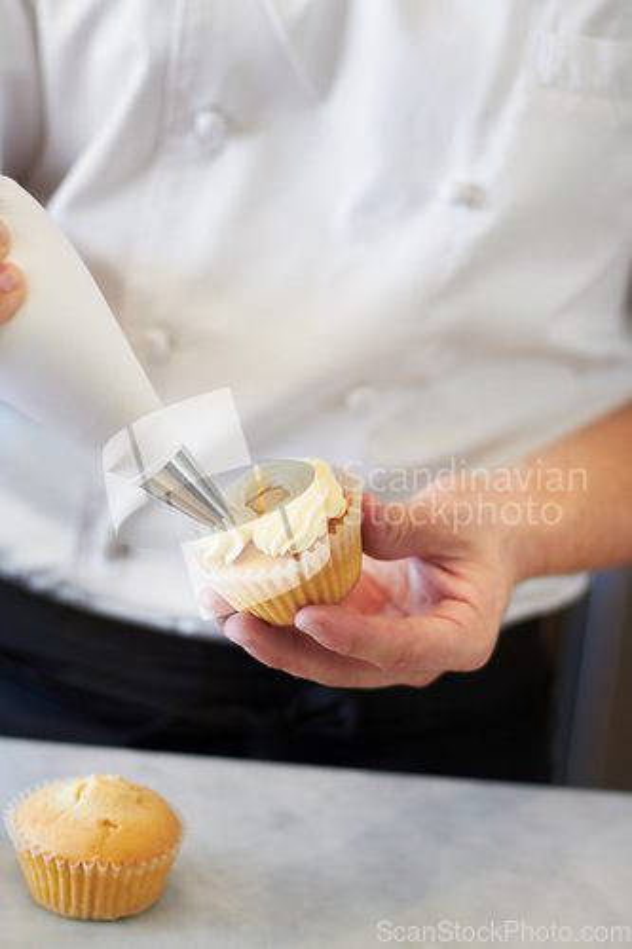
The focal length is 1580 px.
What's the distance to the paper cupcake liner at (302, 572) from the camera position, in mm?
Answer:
609 millimetres
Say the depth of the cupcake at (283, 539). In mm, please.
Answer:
595 millimetres
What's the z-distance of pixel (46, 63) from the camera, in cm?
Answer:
64.8 centimetres
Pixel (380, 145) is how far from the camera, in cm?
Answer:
69.4 centimetres
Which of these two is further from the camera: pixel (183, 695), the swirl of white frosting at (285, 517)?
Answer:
Pixel (183, 695)
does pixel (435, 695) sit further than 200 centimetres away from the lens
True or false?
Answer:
False
